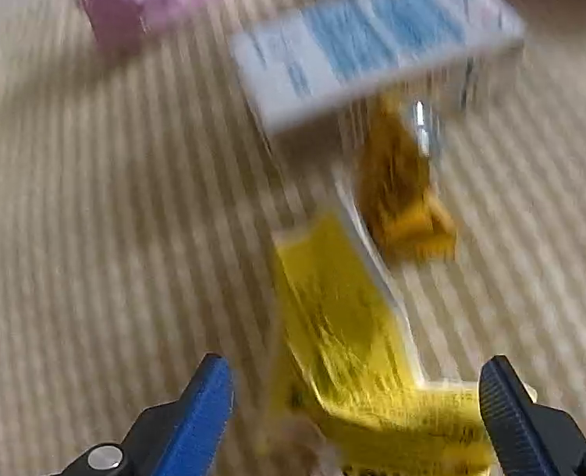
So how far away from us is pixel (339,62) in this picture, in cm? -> 15.6 centimeters
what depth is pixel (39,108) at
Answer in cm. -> 23.7 centimeters
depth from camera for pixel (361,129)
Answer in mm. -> 164 millimeters
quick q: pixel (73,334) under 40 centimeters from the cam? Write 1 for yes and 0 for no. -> 1
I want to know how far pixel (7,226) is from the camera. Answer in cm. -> 20.9 centimeters
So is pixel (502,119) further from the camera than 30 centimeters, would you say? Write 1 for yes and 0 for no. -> 0
